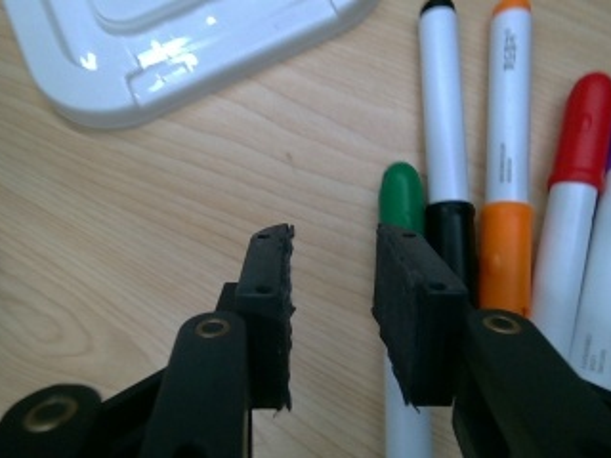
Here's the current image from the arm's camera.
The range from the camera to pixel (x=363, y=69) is 7.0 inches.
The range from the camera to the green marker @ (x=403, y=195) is 5.9 inches.
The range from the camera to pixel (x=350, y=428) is 5.8 inches.
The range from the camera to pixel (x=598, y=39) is 6.8 inches.
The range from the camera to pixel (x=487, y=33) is 7.0 inches.
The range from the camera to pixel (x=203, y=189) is 6.7 inches.
